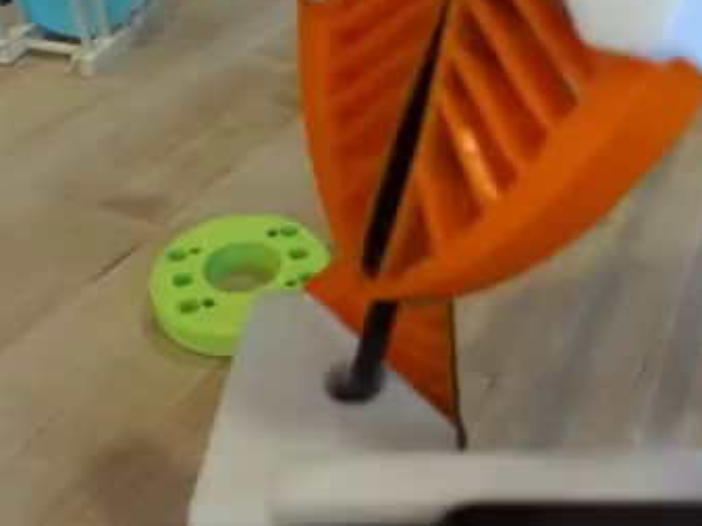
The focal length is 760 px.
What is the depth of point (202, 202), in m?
0.459
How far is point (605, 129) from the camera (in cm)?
12.4
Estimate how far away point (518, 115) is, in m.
0.135
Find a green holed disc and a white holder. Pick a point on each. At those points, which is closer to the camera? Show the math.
Green holed disc: at (235, 256), depth ≈ 40.7 cm
White holder: at (21, 38), depth ≈ 58.8 cm
Compare the depths: 40.7 < 58.8
Closer to the camera: green holed disc
